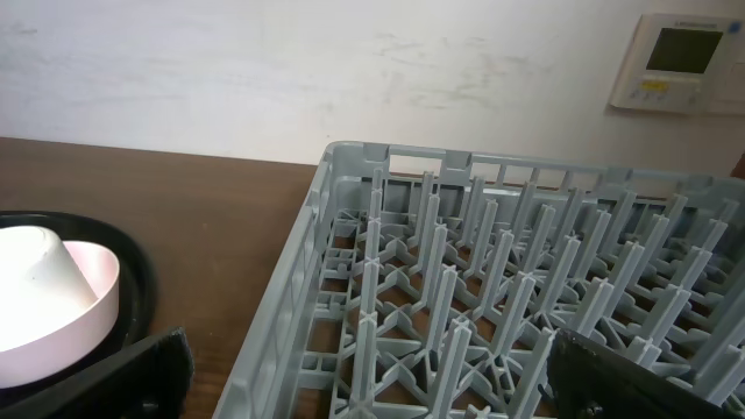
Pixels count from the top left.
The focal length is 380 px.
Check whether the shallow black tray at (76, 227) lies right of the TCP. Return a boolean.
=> false
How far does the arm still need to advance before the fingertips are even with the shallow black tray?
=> 277 mm
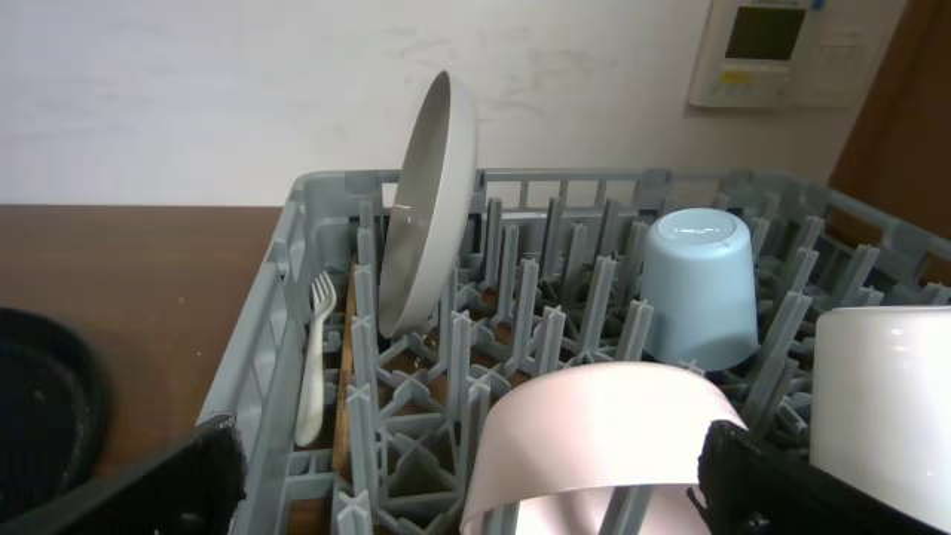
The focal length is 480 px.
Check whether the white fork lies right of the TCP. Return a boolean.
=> false
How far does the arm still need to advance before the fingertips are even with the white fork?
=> 274 mm
